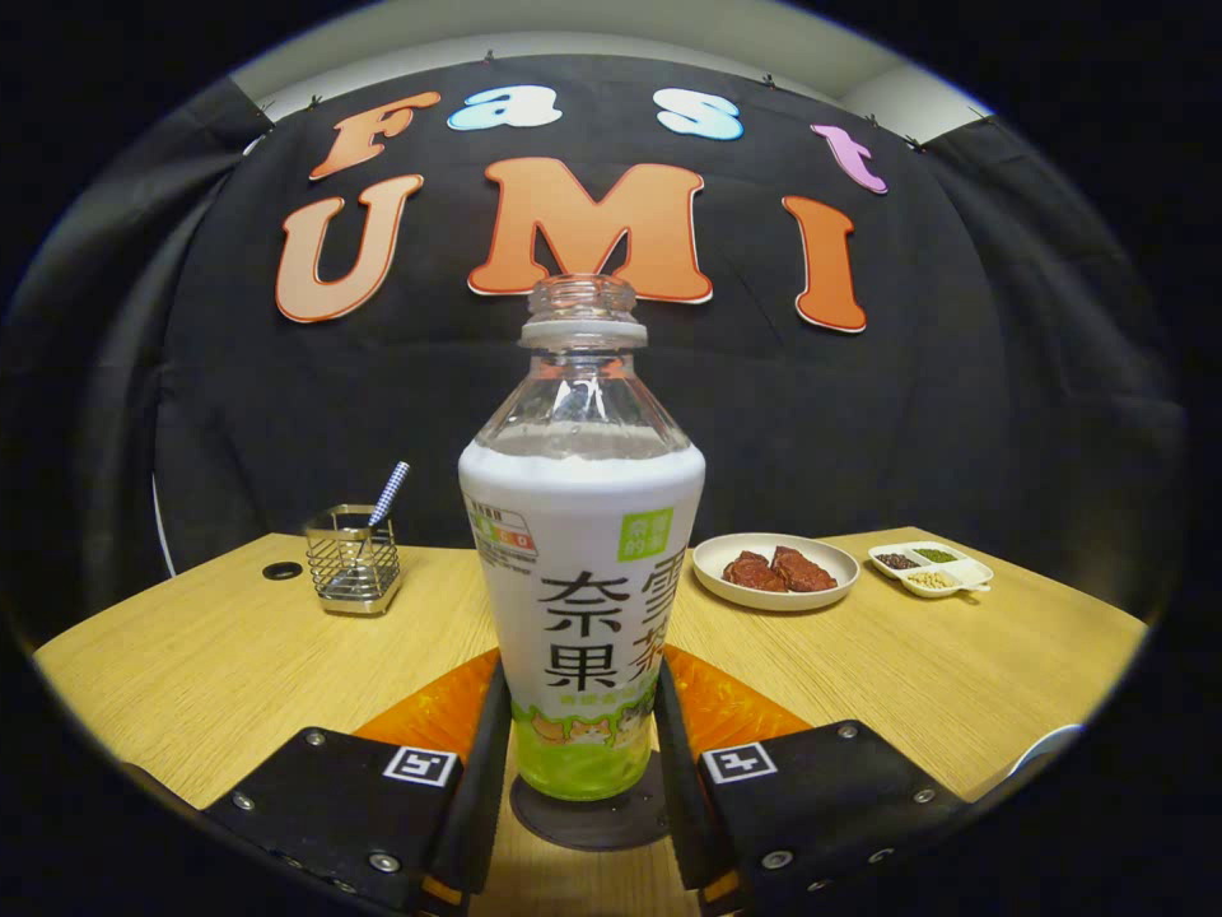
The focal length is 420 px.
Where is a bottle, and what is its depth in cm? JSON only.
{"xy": [579, 462], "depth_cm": 7.8}
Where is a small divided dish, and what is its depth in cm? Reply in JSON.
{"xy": [936, 549], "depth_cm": 43.1}
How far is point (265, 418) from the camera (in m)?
0.542
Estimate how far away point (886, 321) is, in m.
0.566
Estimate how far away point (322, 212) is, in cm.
48.9
